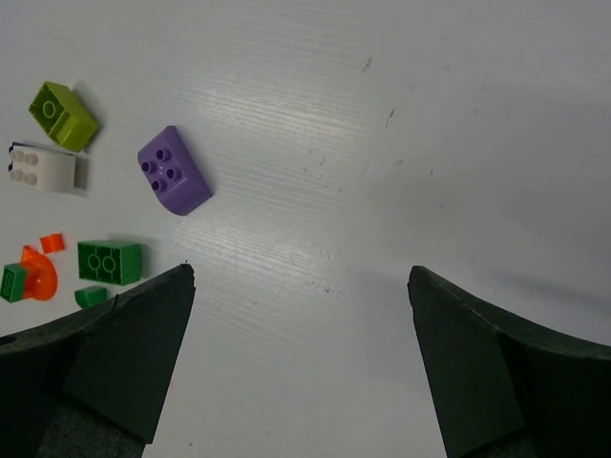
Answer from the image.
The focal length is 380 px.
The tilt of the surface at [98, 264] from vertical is 89°.
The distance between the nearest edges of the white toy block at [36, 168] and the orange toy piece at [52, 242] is 47 mm.
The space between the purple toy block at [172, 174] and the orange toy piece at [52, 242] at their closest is 131 mm.
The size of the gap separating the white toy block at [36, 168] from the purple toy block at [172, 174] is 78 mm.
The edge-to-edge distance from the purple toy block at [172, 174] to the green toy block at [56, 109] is 59 mm.
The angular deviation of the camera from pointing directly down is 21°.
